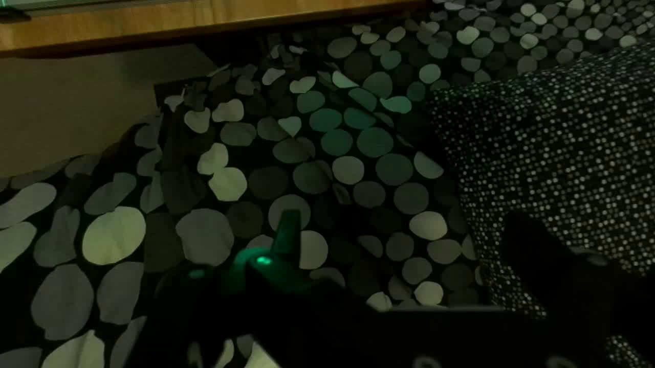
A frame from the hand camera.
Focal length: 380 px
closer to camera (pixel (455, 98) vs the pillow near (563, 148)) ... the pillow near (563, 148)
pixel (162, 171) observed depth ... 0.554 m
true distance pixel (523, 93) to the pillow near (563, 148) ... 0.077 m
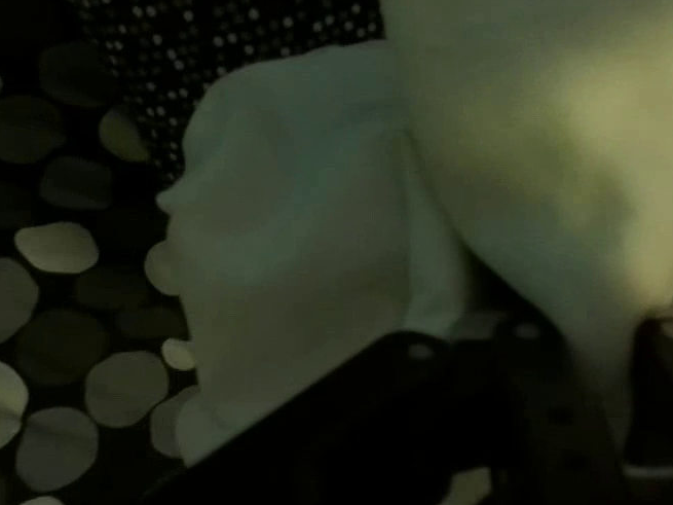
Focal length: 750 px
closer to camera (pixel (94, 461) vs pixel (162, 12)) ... pixel (162, 12)
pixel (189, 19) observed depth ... 0.325 m
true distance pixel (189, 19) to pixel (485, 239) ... 0.230 m
